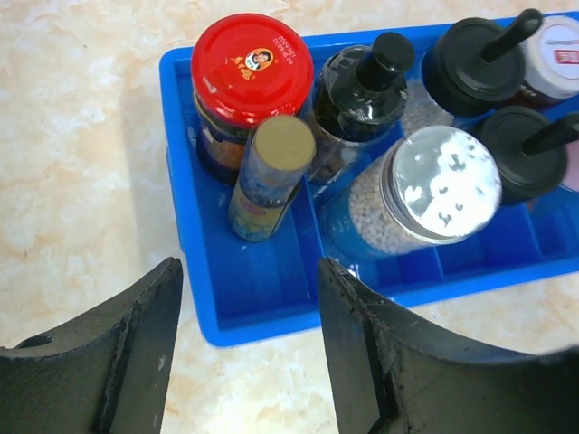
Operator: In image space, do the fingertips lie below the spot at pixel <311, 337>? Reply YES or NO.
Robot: NO.
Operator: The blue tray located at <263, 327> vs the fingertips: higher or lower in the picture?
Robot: Lower.
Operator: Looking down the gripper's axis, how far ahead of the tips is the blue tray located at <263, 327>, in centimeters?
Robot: 2.0 centimeters.
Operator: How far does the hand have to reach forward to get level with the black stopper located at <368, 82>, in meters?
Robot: 0.124 meters.
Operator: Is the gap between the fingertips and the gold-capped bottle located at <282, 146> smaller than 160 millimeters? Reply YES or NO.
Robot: YES.
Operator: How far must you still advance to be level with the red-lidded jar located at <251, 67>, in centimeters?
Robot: 11.1 centimeters.
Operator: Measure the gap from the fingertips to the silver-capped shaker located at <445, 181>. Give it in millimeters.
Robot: 108 millimeters.
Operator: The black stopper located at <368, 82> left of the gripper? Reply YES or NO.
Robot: NO.
